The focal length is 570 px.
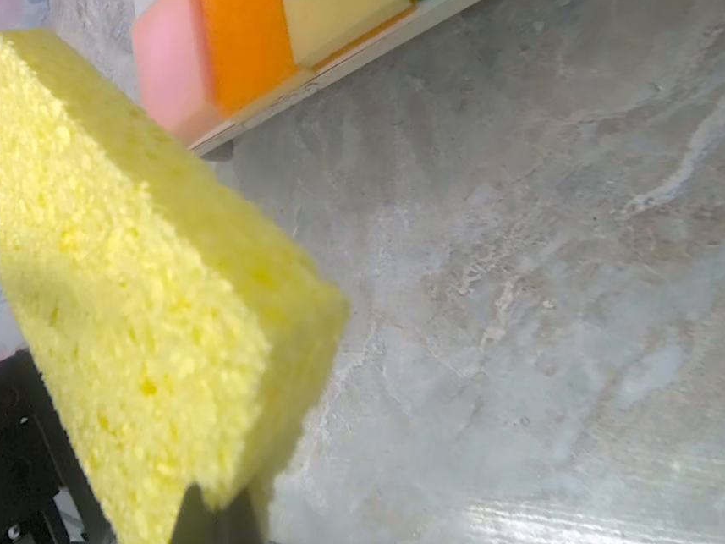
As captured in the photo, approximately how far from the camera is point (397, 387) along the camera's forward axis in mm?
391

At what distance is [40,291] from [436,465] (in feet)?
0.965

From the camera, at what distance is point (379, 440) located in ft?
1.310

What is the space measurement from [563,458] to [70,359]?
11.02 inches

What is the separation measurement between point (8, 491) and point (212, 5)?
305 millimetres

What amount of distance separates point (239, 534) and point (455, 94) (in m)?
0.319

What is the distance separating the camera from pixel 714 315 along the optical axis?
301mm

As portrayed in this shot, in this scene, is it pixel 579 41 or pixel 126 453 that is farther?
pixel 579 41

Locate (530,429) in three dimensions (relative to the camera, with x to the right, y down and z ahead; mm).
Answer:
(83, 75, 347)

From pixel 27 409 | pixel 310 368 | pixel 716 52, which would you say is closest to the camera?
pixel 310 368

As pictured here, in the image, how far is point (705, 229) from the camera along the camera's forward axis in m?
0.301

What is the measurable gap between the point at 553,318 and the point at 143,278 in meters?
0.279

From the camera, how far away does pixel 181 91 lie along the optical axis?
36.8 centimetres

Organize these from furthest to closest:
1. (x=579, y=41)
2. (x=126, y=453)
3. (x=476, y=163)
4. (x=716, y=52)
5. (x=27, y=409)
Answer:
(x=476, y=163)
(x=579, y=41)
(x=716, y=52)
(x=27, y=409)
(x=126, y=453)

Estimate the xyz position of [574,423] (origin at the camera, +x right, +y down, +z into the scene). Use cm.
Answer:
(10.1, 6.8, 33.5)

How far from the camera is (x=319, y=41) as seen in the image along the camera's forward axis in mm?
310

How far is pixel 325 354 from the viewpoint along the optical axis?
0.086 metres

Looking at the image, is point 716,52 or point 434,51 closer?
point 716,52

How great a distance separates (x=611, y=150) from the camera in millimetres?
319

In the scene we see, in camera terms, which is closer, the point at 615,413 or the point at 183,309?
the point at 183,309

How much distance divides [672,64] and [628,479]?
0.607 ft

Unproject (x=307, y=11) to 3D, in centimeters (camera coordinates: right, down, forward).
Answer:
(-3.2, -14.0, 31.5)

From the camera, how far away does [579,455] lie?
334 mm
